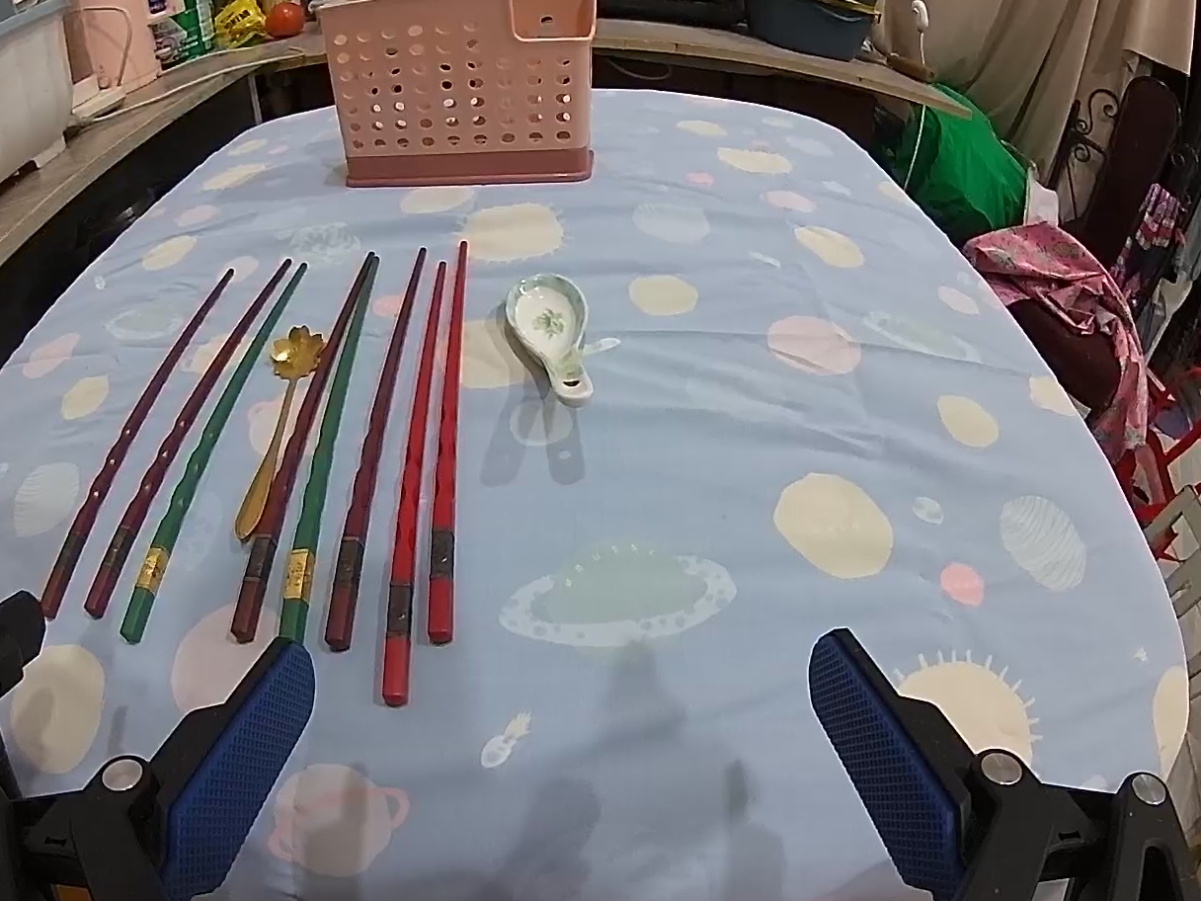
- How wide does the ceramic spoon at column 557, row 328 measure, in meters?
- approx. 0.033 meters
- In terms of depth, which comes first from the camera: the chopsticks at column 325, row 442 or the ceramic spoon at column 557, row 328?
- the chopsticks
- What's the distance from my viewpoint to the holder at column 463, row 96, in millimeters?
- approx. 351 millimeters
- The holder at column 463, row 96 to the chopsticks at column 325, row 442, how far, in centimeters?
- approx. 26.8 centimeters
